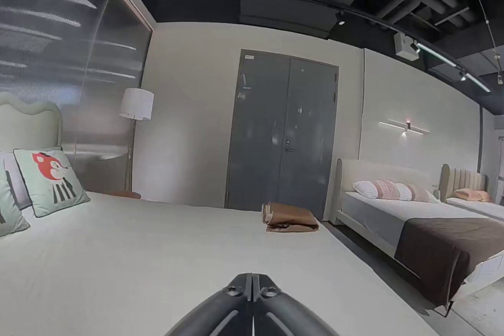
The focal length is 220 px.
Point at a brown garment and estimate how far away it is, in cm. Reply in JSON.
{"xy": [282, 217], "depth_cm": 107.8}
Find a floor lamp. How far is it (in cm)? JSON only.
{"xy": [136, 105], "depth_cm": 195.9}
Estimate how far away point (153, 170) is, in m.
2.808
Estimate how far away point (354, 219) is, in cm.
243.8
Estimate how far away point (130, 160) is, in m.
2.727
